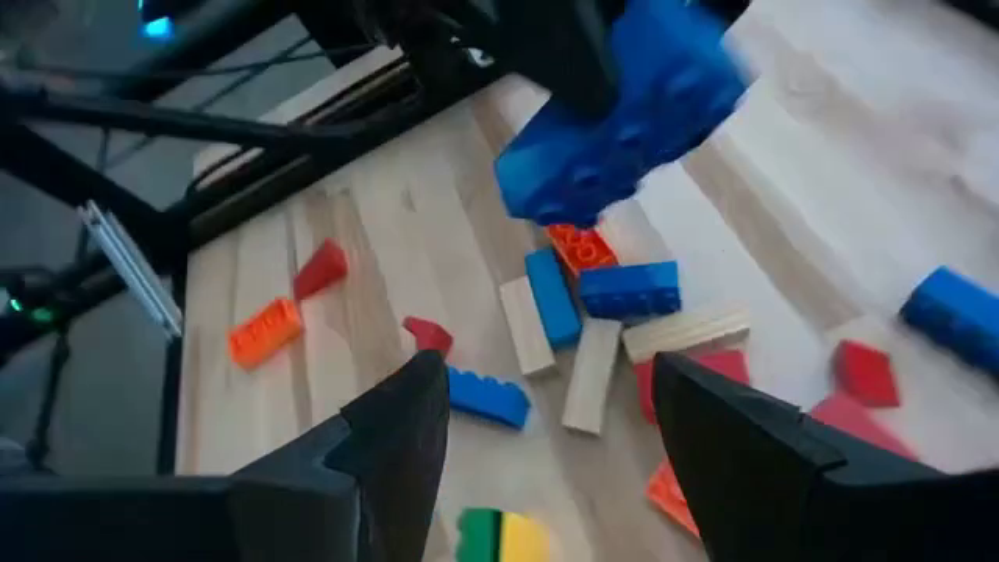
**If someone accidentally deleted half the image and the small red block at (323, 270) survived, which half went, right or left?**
right

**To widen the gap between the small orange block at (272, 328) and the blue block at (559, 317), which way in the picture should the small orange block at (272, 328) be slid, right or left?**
left

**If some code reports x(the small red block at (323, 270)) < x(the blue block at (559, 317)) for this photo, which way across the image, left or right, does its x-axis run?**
right

